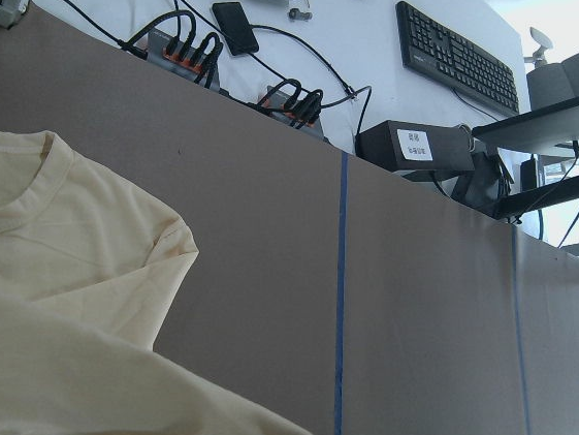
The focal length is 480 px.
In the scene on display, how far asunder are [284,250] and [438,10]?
85.2 cm

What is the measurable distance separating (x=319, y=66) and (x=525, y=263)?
0.49 meters

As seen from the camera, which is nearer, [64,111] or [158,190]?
[64,111]

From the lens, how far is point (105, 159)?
40.4 cm

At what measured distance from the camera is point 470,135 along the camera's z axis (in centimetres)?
93.7

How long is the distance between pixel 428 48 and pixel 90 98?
0.78m

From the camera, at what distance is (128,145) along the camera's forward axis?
42.0 centimetres

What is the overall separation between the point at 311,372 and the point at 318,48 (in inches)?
20.81

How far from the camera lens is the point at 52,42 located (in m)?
0.40

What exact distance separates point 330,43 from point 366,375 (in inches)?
21.46

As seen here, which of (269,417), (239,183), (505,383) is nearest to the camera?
(269,417)

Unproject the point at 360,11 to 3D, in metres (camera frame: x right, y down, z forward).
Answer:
(0.132, -0.381, 0.894)

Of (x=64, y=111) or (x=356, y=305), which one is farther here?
(x=356, y=305)

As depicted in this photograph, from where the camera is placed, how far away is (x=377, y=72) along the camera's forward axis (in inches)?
34.67

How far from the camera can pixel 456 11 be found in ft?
3.80

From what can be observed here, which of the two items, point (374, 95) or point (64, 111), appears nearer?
point (64, 111)

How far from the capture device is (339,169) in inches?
23.17

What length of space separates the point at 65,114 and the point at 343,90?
50.9cm

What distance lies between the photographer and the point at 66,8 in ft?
1.69

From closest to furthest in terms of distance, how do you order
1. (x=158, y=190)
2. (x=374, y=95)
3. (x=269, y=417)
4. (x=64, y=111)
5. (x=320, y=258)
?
(x=269, y=417)
(x=64, y=111)
(x=158, y=190)
(x=320, y=258)
(x=374, y=95)

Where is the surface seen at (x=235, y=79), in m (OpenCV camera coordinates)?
(-0.073, -0.188, 0.653)

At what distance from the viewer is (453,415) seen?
2.035ft

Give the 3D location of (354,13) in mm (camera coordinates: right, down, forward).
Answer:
(118, -371, 880)
